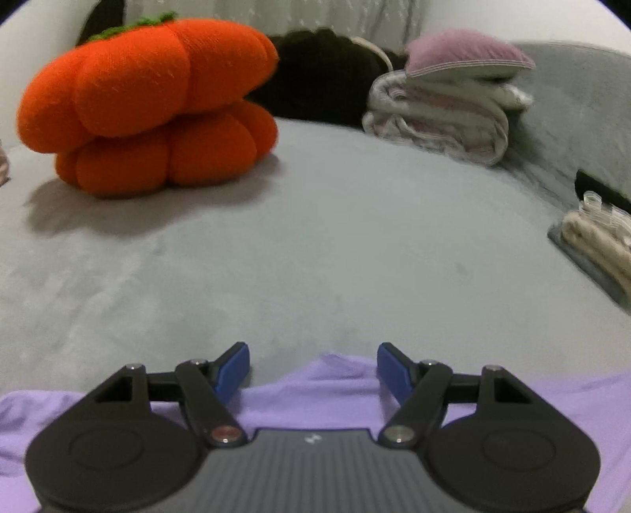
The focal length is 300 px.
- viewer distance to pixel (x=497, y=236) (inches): 15.2
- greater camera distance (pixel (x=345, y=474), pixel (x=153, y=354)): pixel (x=153, y=354)
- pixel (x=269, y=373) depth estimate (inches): 6.4
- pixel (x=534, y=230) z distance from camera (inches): 17.6
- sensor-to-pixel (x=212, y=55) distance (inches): 8.7
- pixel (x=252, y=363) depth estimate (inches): 6.6
